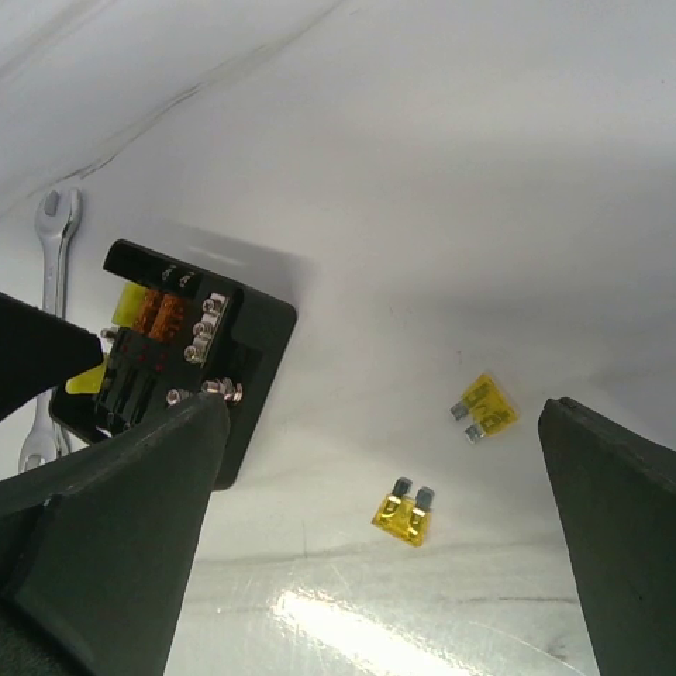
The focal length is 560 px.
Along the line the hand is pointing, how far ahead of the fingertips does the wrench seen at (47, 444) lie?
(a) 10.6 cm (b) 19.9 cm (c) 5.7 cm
c
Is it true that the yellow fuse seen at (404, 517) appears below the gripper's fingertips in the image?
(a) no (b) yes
b
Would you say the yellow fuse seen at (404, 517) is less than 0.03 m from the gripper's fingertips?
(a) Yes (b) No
b
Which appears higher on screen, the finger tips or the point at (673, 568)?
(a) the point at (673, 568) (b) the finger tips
b
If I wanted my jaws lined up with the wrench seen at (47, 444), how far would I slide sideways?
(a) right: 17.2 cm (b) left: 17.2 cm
b
